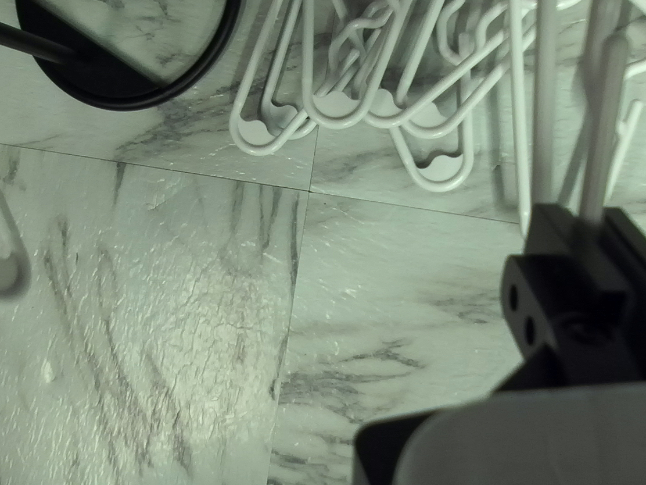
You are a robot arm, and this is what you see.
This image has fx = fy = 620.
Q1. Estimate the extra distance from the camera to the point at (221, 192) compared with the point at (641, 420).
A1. It's 32.4 cm deeper.

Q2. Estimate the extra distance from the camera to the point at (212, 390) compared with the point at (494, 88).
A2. It's 5.6 cm deeper.

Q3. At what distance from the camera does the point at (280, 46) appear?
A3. Close to 38.2 cm.

